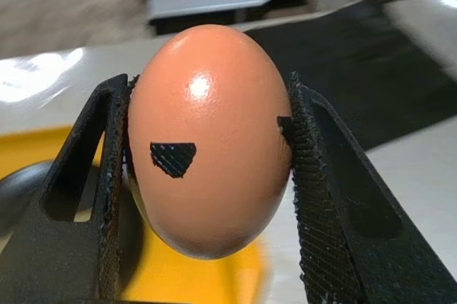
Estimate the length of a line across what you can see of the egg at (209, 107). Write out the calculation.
True span ≈ 5.7 cm
Edges: (209, 25), (209, 259)
Span in the image = 259 − 25 = 234 px
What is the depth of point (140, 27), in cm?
224.9
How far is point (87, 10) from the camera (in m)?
2.450
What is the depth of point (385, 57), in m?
0.625
